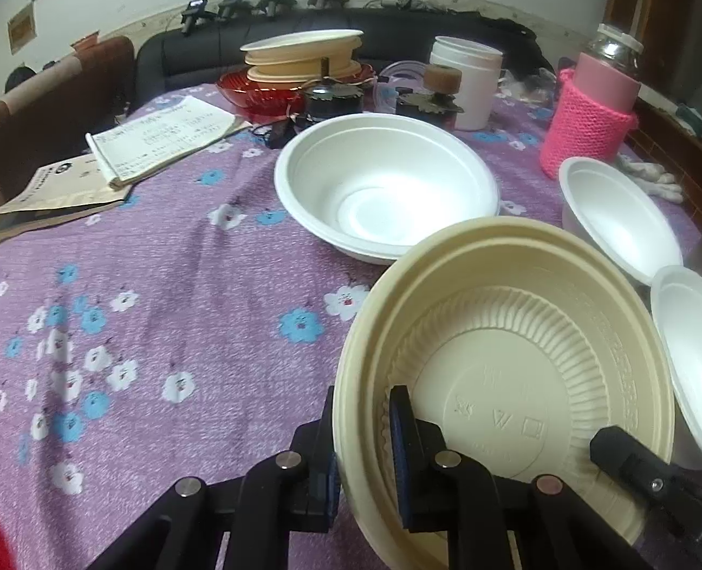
Measured from the camera, is pixel 396,394 farther than the large white foam bowl? (Use "none" if it's out of view.)
No.

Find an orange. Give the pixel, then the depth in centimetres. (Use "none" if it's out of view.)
none

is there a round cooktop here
No.

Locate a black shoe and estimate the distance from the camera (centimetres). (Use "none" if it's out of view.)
none

At what distance from the camera does pixel 322,325 appear? [centimetres] A rough figure will do. Tell me briefly.
The depth of pixel 322,325 is 17 centimeters.

Of the pink knitted bottle sleeve and pixel 181,300, which sits deeper in the scene? Answer in a sentence. (Use "none" if it's out of view.)
Between the pink knitted bottle sleeve and pixel 181,300, the more distant from the lens is the pink knitted bottle sleeve.

cream ribbed bowl visible?
Yes.

